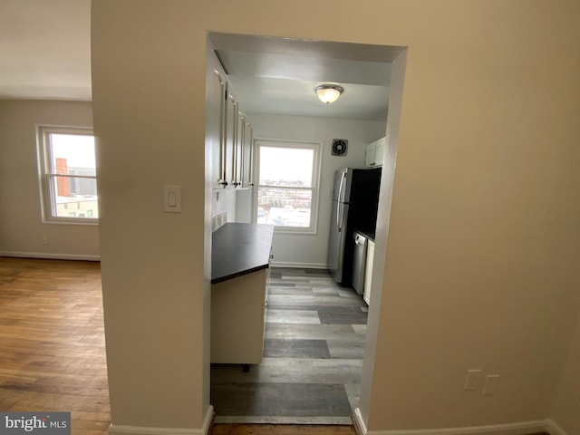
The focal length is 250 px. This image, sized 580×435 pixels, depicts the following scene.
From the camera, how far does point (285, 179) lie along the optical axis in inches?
164

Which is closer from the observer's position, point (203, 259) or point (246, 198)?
point (203, 259)

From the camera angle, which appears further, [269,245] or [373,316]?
[269,245]

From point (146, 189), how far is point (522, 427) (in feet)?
8.26

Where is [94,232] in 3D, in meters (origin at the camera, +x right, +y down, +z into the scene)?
(-3.22, 0.25, 4.07)

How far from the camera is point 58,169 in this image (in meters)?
3.98

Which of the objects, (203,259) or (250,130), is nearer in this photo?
(203,259)

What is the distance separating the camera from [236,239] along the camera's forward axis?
98.9 inches

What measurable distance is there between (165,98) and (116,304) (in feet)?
3.36

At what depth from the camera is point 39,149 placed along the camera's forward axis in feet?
12.6

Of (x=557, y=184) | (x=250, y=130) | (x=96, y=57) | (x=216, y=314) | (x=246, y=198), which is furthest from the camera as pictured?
(x=246, y=198)

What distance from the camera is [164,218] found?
1175 mm

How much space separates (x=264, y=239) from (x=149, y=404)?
5.08 feet

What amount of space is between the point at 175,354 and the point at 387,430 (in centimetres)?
126

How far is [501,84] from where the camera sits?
3.83ft

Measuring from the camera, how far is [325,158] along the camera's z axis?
407cm

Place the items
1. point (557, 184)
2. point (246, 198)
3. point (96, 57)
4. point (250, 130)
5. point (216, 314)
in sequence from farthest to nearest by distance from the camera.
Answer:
point (246, 198) > point (250, 130) > point (216, 314) > point (557, 184) > point (96, 57)

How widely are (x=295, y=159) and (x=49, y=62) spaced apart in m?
3.04

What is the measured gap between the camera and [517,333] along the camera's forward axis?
1.38 metres

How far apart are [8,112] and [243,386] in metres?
5.20

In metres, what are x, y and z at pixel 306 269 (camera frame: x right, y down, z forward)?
(0.29, 0.90, 4.25)

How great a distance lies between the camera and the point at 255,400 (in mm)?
1655

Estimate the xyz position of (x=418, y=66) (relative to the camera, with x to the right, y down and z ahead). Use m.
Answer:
(0.59, -0.69, 1.13)
